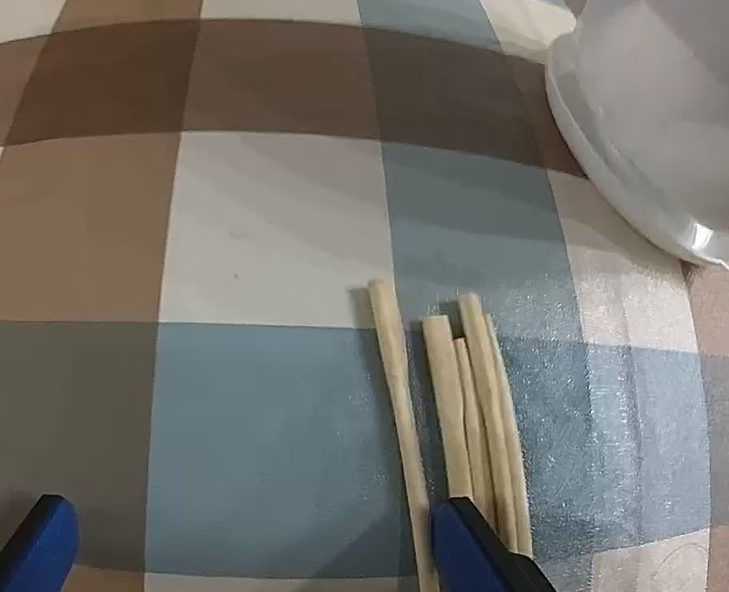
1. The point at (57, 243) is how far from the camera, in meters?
0.118 meters
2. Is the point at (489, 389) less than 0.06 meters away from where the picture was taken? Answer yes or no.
no
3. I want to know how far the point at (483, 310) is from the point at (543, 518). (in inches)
2.3 inches
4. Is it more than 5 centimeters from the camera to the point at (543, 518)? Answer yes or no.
yes
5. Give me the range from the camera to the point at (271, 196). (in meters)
0.137 meters
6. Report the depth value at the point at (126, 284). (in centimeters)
11.8 centimeters
